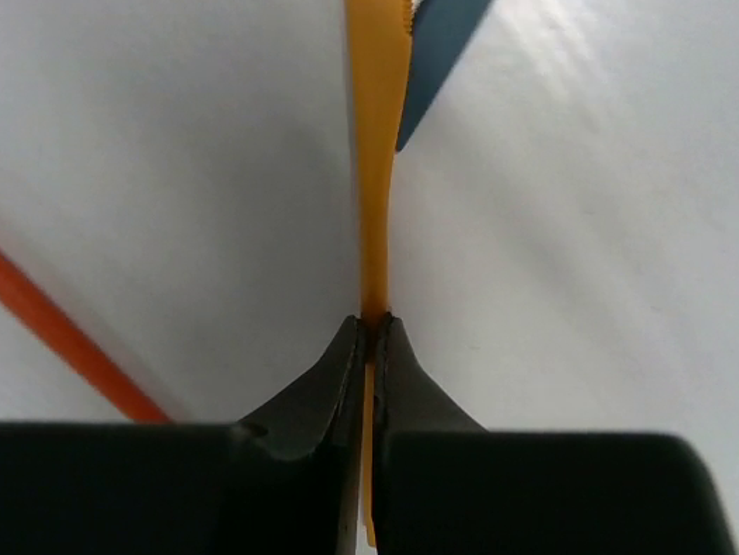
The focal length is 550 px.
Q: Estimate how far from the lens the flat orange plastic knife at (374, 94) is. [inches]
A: Roughly 4.9 inches.
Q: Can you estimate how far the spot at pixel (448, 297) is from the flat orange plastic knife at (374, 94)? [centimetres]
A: ~5.7 centimetres
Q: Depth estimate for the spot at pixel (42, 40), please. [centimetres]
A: Looks like 12.1 centimetres.
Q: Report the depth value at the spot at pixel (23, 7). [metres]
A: Looks like 0.118 metres.
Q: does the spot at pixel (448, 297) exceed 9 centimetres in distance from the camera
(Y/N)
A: Y
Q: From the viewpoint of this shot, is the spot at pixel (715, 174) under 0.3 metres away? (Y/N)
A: Y
